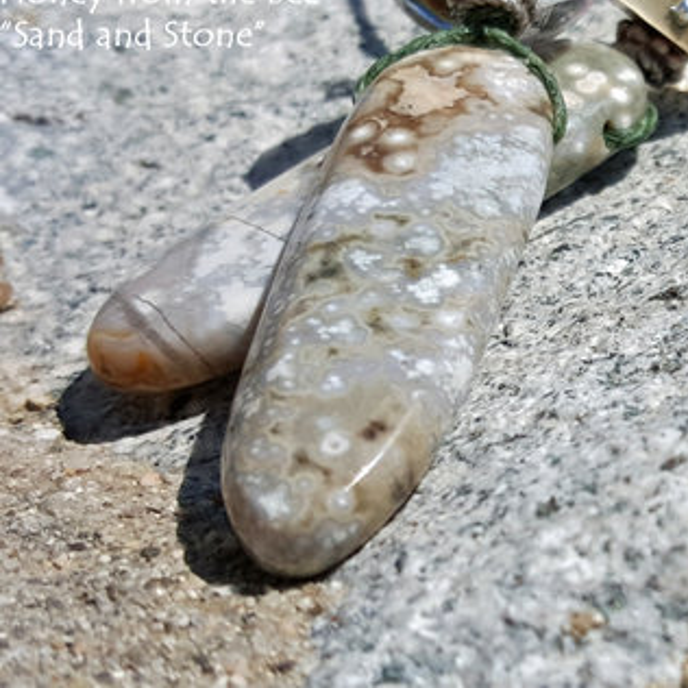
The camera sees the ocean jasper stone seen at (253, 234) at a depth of 128 millimeters.
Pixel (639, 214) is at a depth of 132 millimeters.
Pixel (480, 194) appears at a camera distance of 123 millimeters.
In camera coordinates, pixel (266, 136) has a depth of 147 millimeters.
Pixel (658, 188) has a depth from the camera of 135 millimeters.
